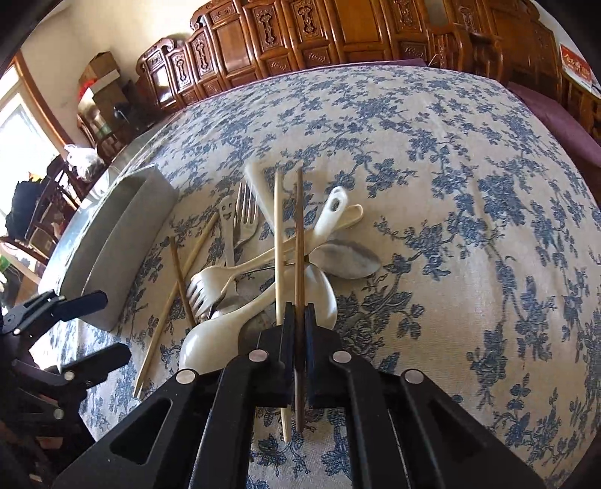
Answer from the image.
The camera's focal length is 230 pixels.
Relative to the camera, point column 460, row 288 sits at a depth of 11.8 centimetres.
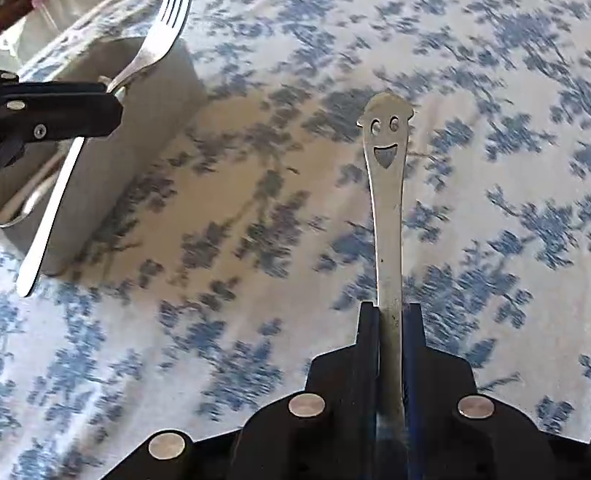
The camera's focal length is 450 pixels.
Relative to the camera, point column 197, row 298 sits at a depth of 24.5 centimetres.
